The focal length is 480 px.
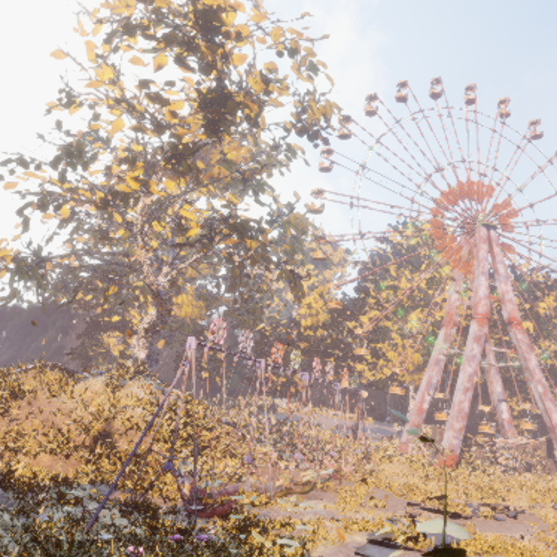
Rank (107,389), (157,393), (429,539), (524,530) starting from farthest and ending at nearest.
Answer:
1. (157,393)
2. (107,389)
3. (524,530)
4. (429,539)

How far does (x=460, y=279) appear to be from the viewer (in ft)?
187

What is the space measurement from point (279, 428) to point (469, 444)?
22487mm

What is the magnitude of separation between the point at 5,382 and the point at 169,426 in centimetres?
959

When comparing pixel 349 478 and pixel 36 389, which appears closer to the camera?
pixel 36 389

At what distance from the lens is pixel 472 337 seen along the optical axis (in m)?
50.5

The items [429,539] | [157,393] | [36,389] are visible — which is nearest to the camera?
[429,539]

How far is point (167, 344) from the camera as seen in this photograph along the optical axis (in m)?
78.3

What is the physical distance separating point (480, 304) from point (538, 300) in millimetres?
32683

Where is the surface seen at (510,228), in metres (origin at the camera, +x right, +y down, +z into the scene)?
(30.42, -6.82, 60.63)

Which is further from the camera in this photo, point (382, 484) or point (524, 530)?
point (382, 484)

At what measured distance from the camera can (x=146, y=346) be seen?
39819 mm

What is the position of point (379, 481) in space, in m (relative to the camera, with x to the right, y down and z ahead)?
(6.81, 13.23, 33.29)

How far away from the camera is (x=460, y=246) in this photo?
5590cm

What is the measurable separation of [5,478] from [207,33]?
69.0 feet

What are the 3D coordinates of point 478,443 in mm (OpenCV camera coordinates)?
(20335, 16184, 49445)

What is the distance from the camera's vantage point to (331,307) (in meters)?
50.5

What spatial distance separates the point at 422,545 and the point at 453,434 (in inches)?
1231

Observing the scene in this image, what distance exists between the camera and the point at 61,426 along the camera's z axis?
27.0 meters

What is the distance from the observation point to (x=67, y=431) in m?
26.6

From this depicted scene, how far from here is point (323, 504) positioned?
24.8 metres

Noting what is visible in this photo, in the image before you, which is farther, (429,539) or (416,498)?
(416,498)

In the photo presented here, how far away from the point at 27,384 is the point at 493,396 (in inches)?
1950
